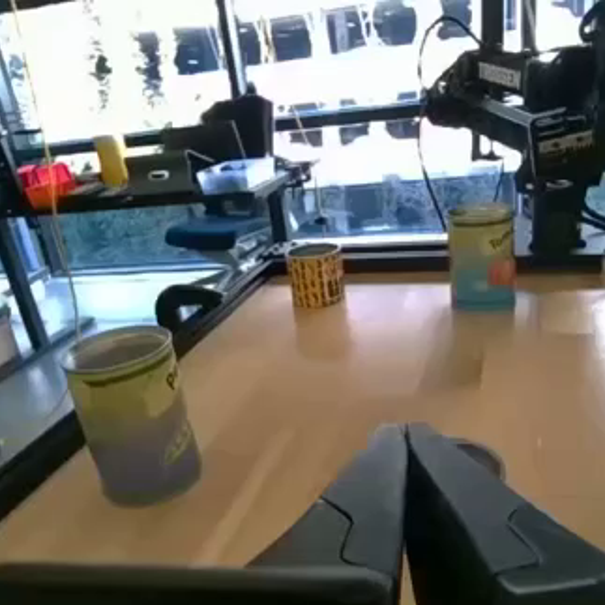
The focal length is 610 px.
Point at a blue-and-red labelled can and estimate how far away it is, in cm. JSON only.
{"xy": [480, 221], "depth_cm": 58.5}
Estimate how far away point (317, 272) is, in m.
0.676
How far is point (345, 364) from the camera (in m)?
0.546
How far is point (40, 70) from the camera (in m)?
3.356
